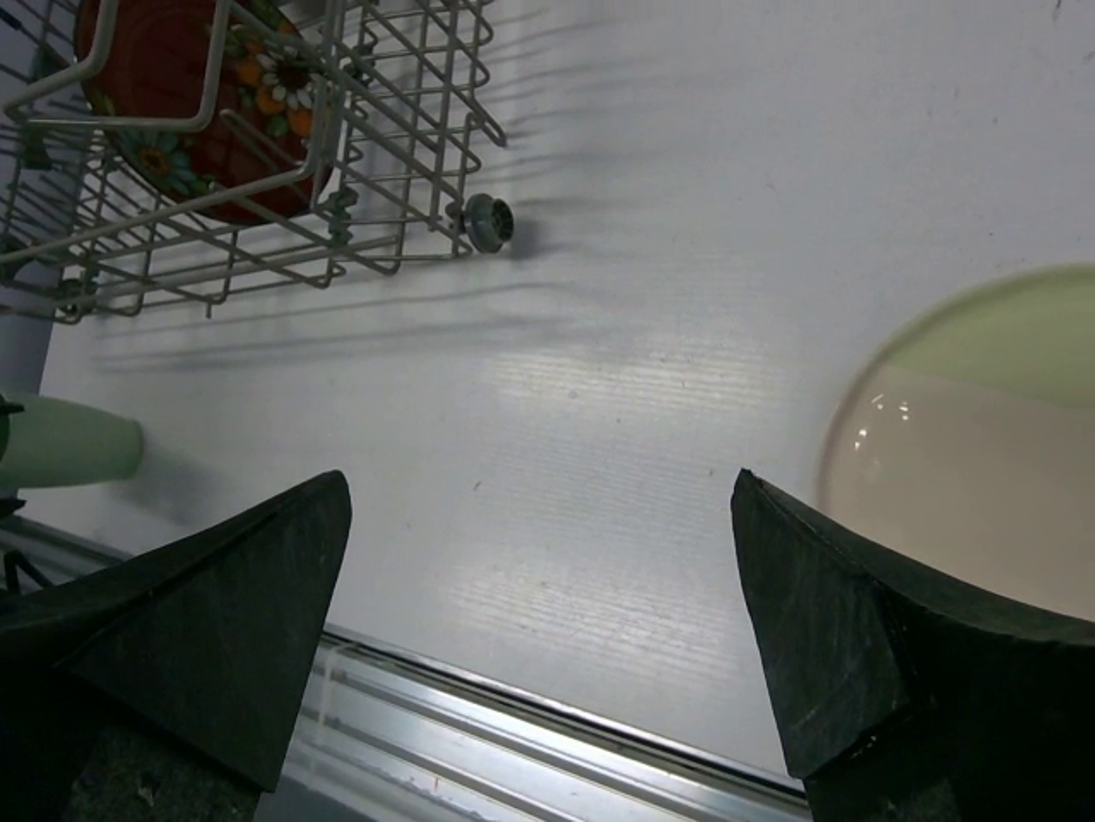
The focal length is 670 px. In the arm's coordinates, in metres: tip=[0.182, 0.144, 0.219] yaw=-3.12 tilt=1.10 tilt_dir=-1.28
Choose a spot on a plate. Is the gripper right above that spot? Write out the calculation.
Plate: at (960, 454)
Going straight down, the gripper lands at: (756, 505)
Offset right in the picture ≈ 0.091 m
Offset up in the picture ≈ 0.021 m
Picture right, in the arm's axes = (cos(yaw), sin(yaw)) = (cos(-3.12), sin(-3.12)) = (-1.000, -0.022)
Picture up, in the arm's axes = (-sin(yaw), cos(yaw)) = (0.022, -1.000)
Move = offset right × picture right + offset up × picture up = 0.091 × (-1.000, -0.022) + 0.021 × (0.022, -1.000) = (-0.091, -0.023) m
Target = tip + move = (0.182, 0.144) + (-0.091, -0.023) = (0.091, 0.121) m
Distance to move = √((-0.091)² + (-0.023)²) = 0.094 m
Lined up (within 0.02 m)? 0.094 ≥ 0.02, so no
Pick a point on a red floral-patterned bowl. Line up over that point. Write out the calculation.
Red floral-patterned bowl: at (154, 72)
Going straight down, the gripper lands at: (756, 505)
Offset right in the picture ≈ -0.294 m
Offset up in the picture ≈ 0.245 m
Picture right, in the arm's axes = (cos(yaw), sin(yaw)) = (cos(-3.12), sin(-3.12)) = (-1.000, -0.022)
Picture up, in the arm's axes = (-sin(yaw), cos(yaw)) = (0.022, -1.000)
Move = offset right × picture right + offset up × picture up = -0.294 × (-1.000, -0.022) + 0.245 × (0.022, -1.000) = (0.299, -0.239) m
Target = tip + move = (0.182, 0.144) + (0.299, -0.239) = (0.481, -0.095) m
Distance to move = √(0.299² + (-0.239)²) = 0.383 m
Lined up before moving (within 0.02 m)? 0.383 ≥ 0.02, so no
